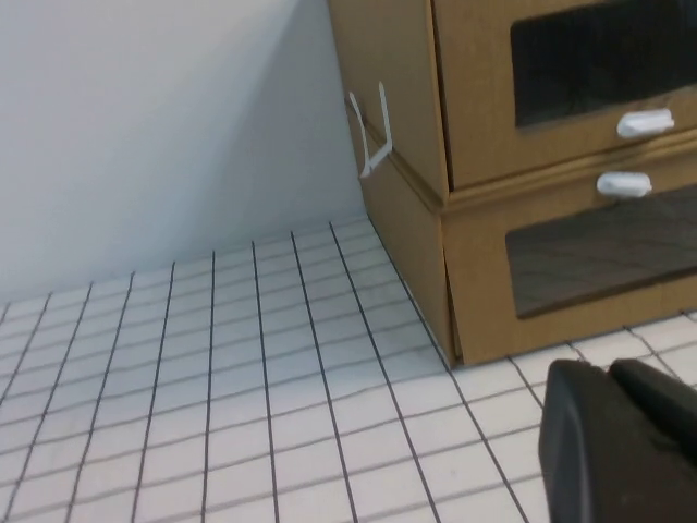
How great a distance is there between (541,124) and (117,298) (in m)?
0.487

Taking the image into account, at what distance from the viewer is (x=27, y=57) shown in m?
0.646

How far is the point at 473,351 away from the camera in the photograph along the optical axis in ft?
1.612

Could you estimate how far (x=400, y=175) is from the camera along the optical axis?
0.529 m

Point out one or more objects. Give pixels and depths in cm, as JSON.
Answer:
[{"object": "plain pale wall", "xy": [154, 131], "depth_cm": 70.0}]

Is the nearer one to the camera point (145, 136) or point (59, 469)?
point (59, 469)

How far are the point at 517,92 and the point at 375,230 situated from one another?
0.338 m

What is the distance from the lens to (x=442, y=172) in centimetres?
43.1

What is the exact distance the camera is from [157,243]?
0.756 metres

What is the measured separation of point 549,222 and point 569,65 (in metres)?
0.106

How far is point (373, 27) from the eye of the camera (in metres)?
0.518

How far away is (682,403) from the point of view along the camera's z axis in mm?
99

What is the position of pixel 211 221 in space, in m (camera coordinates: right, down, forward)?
(-0.158, -0.053, 0.757)

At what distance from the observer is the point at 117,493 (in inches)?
17.99

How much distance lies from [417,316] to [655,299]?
18.7 cm

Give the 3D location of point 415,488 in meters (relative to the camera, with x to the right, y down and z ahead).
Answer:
(0.040, 0.136, 0.412)
